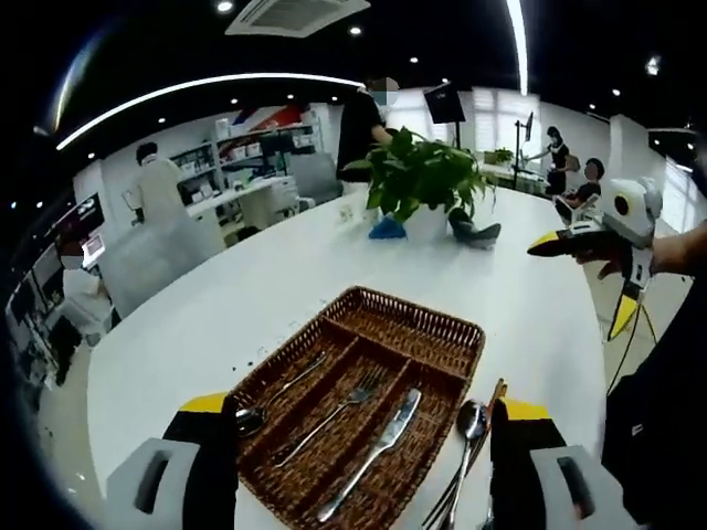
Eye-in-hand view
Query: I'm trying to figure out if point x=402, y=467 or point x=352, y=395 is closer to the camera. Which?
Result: point x=402, y=467
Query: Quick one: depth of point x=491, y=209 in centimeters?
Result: 93.2
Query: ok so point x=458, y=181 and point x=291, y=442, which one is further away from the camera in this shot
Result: point x=458, y=181
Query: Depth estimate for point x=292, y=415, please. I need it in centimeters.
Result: 25.5
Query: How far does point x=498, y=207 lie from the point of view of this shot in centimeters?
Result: 96.1
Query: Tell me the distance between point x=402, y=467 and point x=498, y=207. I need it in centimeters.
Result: 113.0
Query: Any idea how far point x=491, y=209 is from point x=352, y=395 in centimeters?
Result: 100.5
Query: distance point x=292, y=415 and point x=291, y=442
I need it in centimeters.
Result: 3.7
